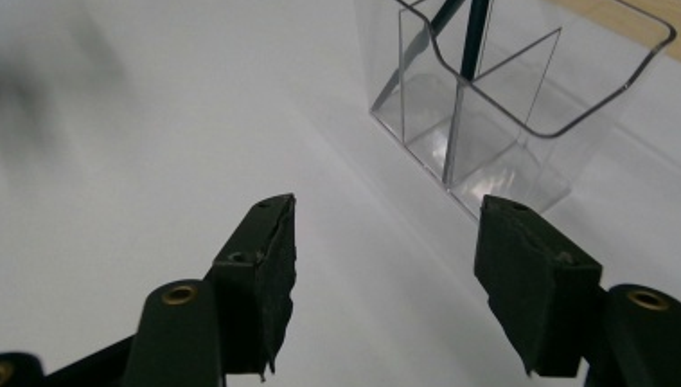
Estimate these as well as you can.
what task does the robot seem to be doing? Possibly putting in or taking out items from a clear holder
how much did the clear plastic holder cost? Can't tell the holder's price from a photo.
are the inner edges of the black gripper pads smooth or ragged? They look ragged and uneven.
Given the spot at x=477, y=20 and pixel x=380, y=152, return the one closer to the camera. the spot at x=477, y=20
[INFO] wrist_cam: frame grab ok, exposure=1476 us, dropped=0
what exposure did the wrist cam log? 1476 us
